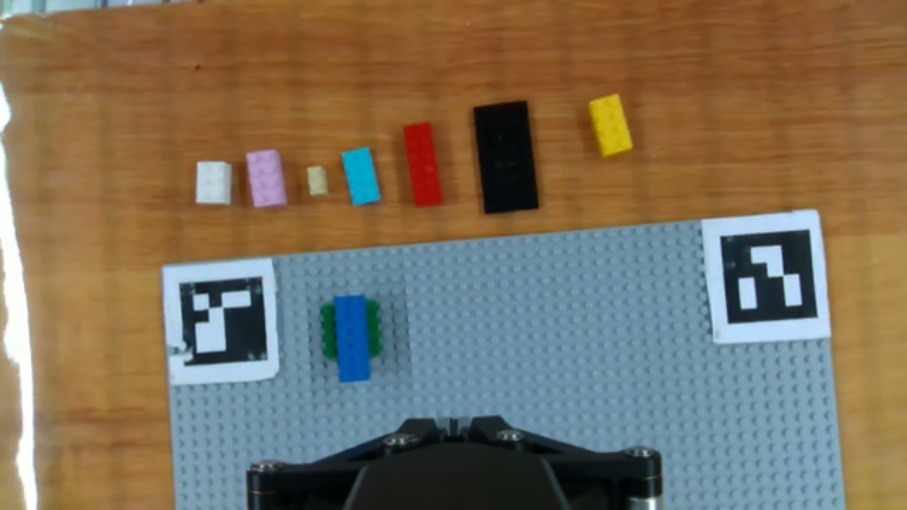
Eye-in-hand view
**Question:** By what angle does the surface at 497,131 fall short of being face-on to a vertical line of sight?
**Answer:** Approximately 3 deg

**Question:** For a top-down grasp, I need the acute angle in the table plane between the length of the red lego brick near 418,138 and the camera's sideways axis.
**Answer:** Approximately 82 deg

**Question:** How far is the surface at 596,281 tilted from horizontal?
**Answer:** Approximately 3 deg

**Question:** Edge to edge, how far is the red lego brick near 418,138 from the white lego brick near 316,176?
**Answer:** Approximately 0.049 m

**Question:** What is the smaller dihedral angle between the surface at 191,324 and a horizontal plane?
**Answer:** Approximately 2 deg

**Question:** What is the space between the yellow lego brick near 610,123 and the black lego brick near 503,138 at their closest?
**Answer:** Approximately 0.035 m

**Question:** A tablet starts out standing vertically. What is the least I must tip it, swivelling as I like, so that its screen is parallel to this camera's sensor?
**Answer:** Approximately 85 deg

